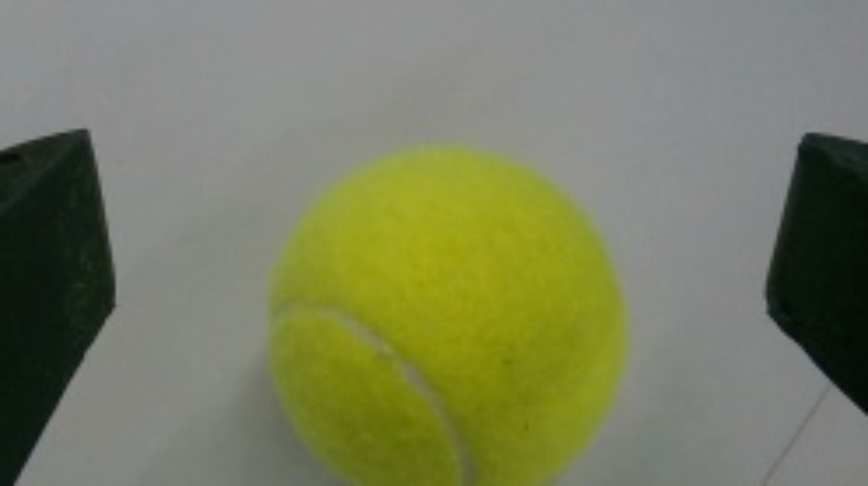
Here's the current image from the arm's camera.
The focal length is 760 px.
What's the minimum gripper opening that fits around the ball? 0.061 meters
